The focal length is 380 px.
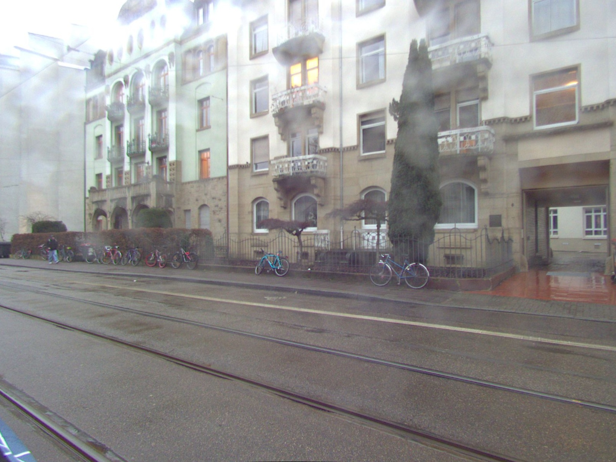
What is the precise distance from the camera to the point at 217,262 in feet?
65.4

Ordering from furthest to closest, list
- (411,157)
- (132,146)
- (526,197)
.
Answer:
(132,146), (526,197), (411,157)

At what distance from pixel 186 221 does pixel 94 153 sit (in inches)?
595

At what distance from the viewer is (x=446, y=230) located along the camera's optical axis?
1613cm

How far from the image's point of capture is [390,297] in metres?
9.91

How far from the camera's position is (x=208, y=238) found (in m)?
20.9

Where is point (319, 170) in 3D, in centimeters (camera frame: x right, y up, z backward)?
(57, 300, -1948)

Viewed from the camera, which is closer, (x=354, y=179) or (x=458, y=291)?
(x=458, y=291)

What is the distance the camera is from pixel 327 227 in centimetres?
1966

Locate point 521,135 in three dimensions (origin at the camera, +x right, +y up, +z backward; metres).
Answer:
(7.95, 3.47, -14.61)

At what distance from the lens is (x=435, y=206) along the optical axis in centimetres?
1159

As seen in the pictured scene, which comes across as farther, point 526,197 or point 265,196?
point 265,196

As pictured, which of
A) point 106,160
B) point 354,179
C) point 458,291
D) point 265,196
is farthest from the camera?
point 106,160

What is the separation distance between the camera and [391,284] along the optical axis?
37.5 feet

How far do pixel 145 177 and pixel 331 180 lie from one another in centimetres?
1638

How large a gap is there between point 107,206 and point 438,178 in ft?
86.6

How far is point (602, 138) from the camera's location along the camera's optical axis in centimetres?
1335

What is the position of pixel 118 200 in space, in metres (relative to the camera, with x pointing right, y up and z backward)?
(-14.17, 2.27, -28.26)

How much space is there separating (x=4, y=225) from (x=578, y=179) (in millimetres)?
66101

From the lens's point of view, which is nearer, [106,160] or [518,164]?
[518,164]

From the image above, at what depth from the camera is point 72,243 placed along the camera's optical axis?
80.6ft

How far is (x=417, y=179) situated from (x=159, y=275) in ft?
34.1

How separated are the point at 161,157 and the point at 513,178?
23.1 m
